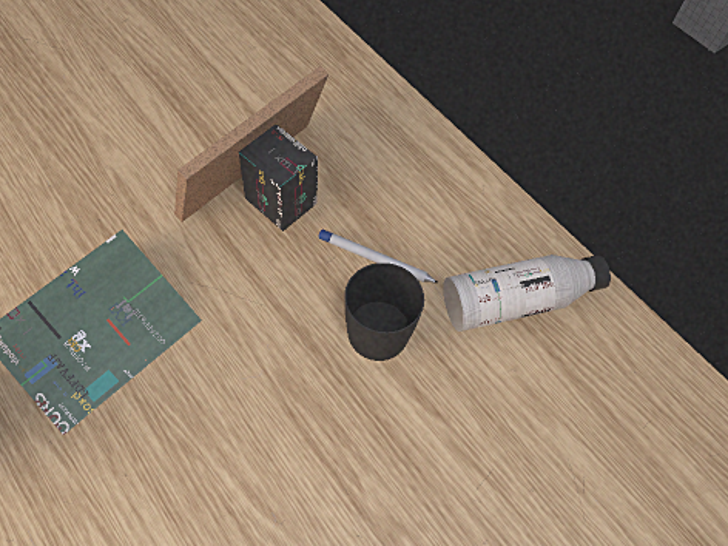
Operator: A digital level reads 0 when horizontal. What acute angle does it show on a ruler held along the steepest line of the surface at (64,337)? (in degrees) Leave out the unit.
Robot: 19
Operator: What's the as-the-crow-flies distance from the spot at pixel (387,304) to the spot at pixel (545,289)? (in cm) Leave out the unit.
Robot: 13
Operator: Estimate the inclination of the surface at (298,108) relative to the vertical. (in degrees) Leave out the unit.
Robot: 17
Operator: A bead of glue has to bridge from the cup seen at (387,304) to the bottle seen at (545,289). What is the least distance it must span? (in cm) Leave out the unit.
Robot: 3
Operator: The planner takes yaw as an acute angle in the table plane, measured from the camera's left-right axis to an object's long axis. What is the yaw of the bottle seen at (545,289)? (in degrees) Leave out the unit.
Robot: 16
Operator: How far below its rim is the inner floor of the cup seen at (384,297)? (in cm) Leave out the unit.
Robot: 6
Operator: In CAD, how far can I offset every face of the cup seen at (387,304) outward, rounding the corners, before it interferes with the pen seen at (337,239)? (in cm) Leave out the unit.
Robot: 3
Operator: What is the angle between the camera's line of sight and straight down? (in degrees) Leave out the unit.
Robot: 30
